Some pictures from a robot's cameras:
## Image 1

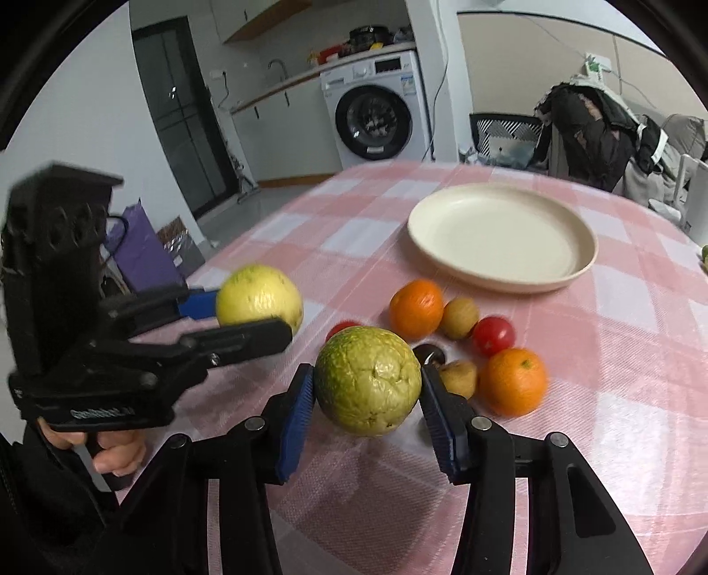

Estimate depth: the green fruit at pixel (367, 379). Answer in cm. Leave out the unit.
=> 9.1
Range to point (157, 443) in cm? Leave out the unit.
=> 15.7
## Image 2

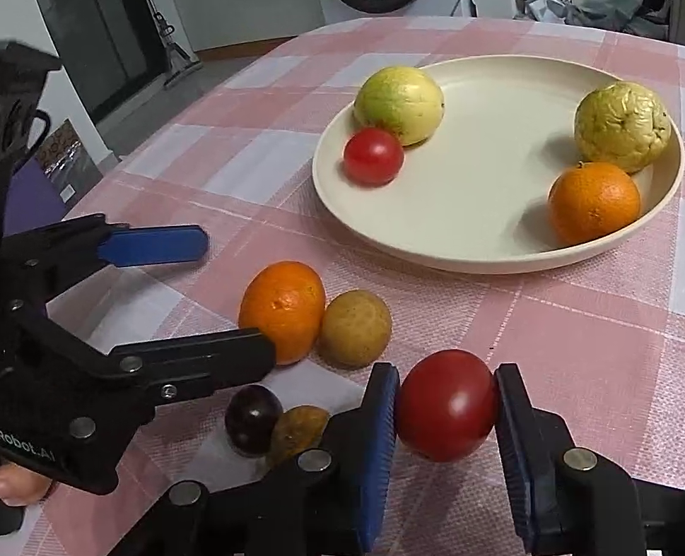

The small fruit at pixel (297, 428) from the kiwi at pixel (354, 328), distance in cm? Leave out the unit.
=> 4.2
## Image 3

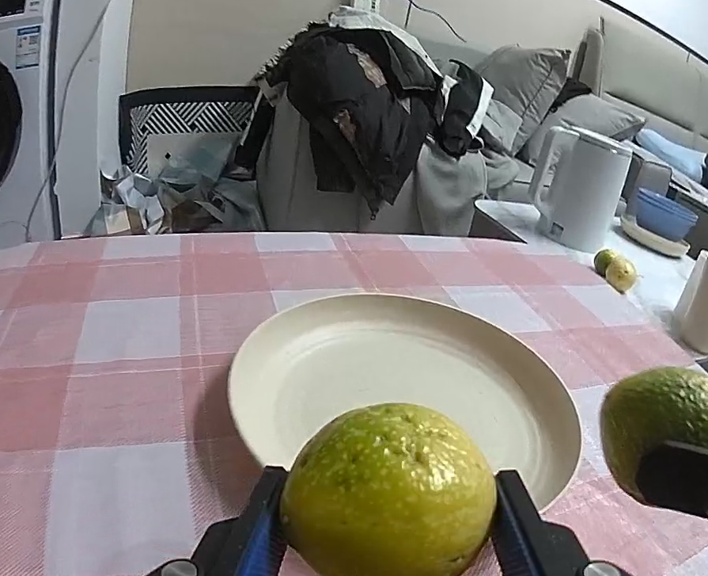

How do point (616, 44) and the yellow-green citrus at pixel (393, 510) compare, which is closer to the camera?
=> yellow-green citrus at pixel (393, 510)
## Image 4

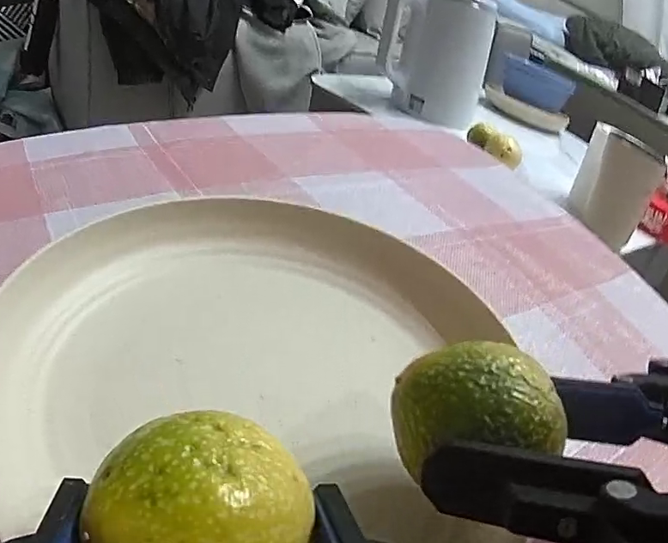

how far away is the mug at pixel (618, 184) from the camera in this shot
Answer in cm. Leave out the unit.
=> 58.0
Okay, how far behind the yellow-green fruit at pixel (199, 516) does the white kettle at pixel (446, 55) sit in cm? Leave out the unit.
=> 68.1
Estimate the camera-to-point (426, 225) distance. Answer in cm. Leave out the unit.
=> 32.2
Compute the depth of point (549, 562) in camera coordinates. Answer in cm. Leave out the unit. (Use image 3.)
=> 7.3
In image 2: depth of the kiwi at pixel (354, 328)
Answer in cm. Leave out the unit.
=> 15.6
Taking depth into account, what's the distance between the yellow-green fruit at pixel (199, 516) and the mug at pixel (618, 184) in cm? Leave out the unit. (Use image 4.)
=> 64.4
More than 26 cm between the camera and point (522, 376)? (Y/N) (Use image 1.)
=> N
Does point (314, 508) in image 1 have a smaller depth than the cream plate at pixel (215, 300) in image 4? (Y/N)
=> Y
